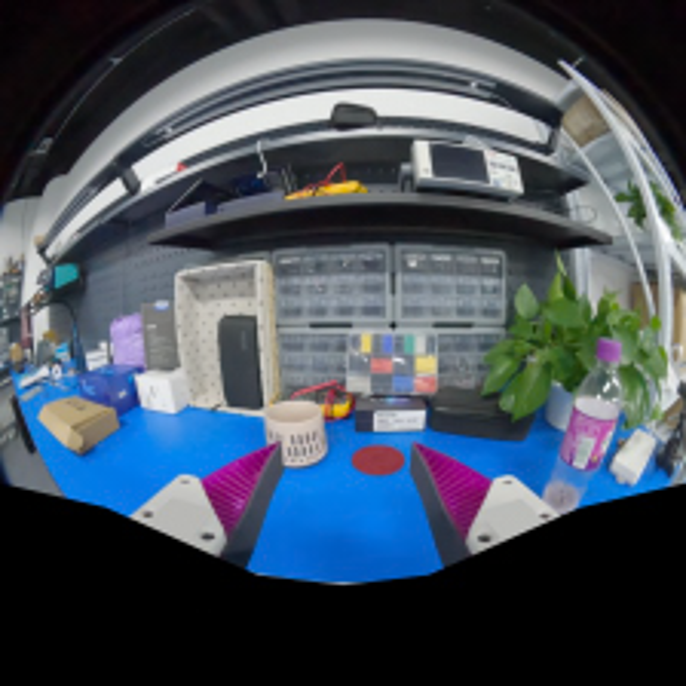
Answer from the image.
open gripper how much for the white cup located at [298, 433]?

9.0 centimeters

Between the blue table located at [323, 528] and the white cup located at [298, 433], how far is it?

14.6 centimeters

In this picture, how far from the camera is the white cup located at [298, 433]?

37.2 centimeters

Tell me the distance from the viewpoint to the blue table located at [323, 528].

26.6 centimeters

